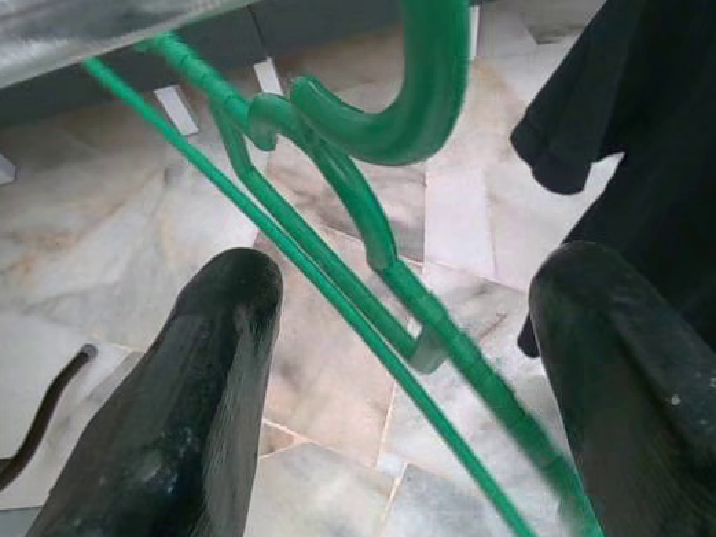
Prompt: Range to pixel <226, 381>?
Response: Approximately 67 millimeters

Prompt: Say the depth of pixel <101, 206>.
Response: Approximately 1075 millimeters

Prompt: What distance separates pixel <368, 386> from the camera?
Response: Approximately 859 millimeters

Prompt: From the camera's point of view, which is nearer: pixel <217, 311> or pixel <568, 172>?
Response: Pixel <217, 311>

